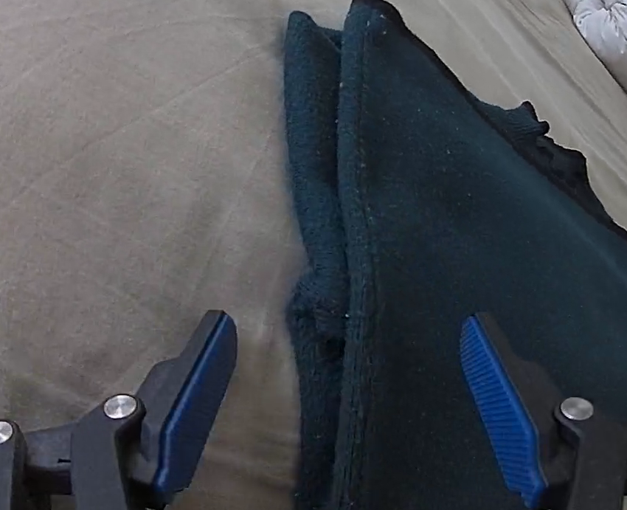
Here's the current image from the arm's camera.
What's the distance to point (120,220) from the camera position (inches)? 4.7
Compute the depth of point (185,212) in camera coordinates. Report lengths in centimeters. 13.5
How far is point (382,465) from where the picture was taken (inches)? 5.2
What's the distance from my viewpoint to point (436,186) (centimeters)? 19.9
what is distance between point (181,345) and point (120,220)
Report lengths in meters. 0.039
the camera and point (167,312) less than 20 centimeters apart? Yep.
